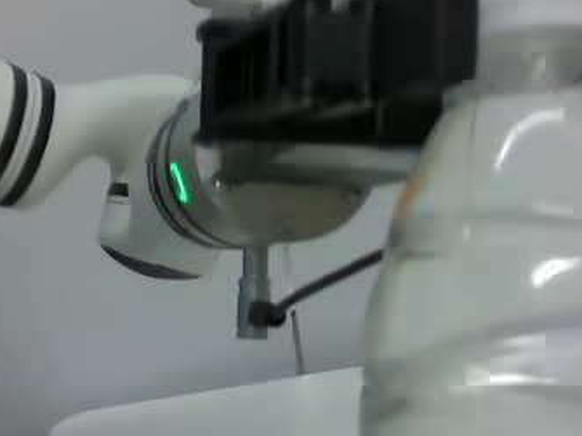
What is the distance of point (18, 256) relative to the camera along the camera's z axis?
0.759m

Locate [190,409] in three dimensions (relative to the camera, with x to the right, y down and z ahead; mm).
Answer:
(-73, 138, 756)

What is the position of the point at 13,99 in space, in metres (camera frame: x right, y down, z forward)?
(-0.109, -0.046, 0.416)

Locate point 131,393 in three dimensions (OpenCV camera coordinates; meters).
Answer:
(-0.121, 0.133, 0.791)

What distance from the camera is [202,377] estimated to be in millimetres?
803

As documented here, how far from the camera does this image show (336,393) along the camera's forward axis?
0.752 metres

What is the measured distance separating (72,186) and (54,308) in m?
0.092

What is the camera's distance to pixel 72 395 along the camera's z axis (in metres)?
0.784

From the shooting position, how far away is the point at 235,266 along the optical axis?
0.785 m

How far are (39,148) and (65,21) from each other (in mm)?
340

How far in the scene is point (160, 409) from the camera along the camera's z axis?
76.2 cm

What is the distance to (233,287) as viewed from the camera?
78.5cm

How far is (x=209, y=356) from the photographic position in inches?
31.56

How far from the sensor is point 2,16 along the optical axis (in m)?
0.733

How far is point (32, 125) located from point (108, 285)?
369mm
